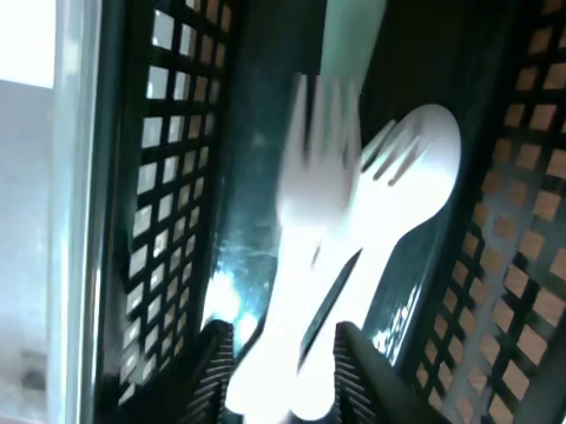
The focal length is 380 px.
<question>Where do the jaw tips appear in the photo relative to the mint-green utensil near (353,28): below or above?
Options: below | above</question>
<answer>below</answer>
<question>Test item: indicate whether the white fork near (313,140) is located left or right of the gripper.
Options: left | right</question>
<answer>right</answer>
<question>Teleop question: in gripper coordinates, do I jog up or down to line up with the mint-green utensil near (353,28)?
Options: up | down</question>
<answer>up</answer>
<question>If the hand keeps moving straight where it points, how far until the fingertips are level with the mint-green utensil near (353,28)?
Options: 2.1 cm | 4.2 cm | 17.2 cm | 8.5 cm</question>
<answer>8.5 cm</answer>
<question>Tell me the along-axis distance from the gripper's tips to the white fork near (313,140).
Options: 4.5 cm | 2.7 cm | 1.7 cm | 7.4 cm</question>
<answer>7.4 cm</answer>
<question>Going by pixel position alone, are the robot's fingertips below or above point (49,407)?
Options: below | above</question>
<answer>above</answer>
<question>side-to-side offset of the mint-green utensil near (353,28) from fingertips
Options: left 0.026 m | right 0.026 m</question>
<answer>right 0.026 m</answer>
